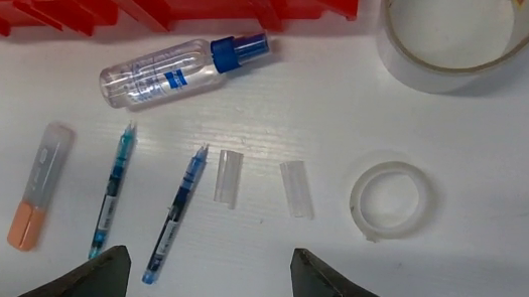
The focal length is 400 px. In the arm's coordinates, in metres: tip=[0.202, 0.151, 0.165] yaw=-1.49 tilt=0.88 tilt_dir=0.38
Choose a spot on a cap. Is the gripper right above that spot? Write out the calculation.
Cap: at (233, 52)
Spot straight below the gripper: (285, 225)
Offset right in the image ≈ -0.032 m
Offset up in the image ≈ 0.121 m
Image right, in the arm's axes = (cos(yaw), sin(yaw)) = (cos(-1.49), sin(-1.49)) = (0.081, -0.997)
Image up, in the arm's axes = (-sin(yaw), cos(yaw)) = (0.997, 0.081)
Move = offset right · image right + offset up · image up = -0.032 · (0.081, -0.997) + 0.121 · (0.997, 0.081) = (0.118, 0.042) m
Goal = tip + move = (0.202, 0.151) + (0.118, 0.042) = (0.320, 0.193) m
Distance to move = √(0.118² + 0.042²) = 0.125 m
Lined up (within 0.02 m)? 0.125 ≥ 0.02, so no
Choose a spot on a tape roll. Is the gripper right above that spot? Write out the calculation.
Tape roll: at (423, 73)
Spot straight below the gripper: (285, 225)
Offset right in the image ≈ 0.087 m
Offset up in the image ≈ 0.093 m
Image right, in the arm's axes = (cos(yaw), sin(yaw)) = (cos(-1.49), sin(-1.49)) = (0.081, -0.997)
Image up, in the arm's axes = (-sin(yaw), cos(yaw)) = (0.997, 0.081)
Move = offset right · image right + offset up · image up = 0.087 · (0.081, -0.997) + 0.093 · (0.997, 0.081) = (0.100, -0.079) m
Goal = tip + move = (0.202, 0.151) + (0.100, -0.079) = (0.302, 0.072) m
Distance to move = √(0.100² + (-0.079)²) = 0.127 m
Lined up (within 0.02 m)? 0.127 ≥ 0.02, so no
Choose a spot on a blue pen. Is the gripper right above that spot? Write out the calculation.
Blue pen: at (195, 168)
Spot straight below the gripper: (285, 225)
Offset right in the image ≈ -0.068 m
Offset up in the image ≈ 0.042 m
Image right, in the arm's axes = (cos(yaw), sin(yaw)) = (cos(-1.49), sin(-1.49)) = (0.081, -0.997)
Image up, in the arm's axes = (-sin(yaw), cos(yaw)) = (0.997, 0.081)
Move = offset right · image right + offset up · image up = -0.068 · (0.081, -0.997) + 0.042 · (0.997, 0.081) = (0.036, 0.071) m
Goal = tip + move = (0.202, 0.151) + (0.036, 0.071) = (0.238, 0.222) m
Distance to move = √(0.036² + 0.071²) = 0.080 m
Lined up (within 0.02 m)? 0.080 ≥ 0.02, so no
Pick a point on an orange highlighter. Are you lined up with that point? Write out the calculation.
Orange highlighter: at (56, 143)
Spot straight below the gripper: (285, 225)
Offset right in the image ≈ -0.196 m
Offset up in the image ≈ 0.065 m
Image right, in the arm's axes = (cos(yaw), sin(yaw)) = (cos(-1.49), sin(-1.49)) = (0.081, -0.997)
Image up, in the arm's axes = (-sin(yaw), cos(yaw)) = (0.997, 0.081)
Move = offset right · image right + offset up · image up = -0.196 · (0.081, -0.997) + 0.065 · (0.997, 0.081) = (0.049, 0.201) m
Goal = tip + move = (0.202, 0.151) + (0.049, 0.201) = (0.251, 0.352) m
Distance to move = √(0.049² + 0.201²) = 0.207 m
Lined up (within 0.02 m)? 0.207 ≥ 0.02, so no
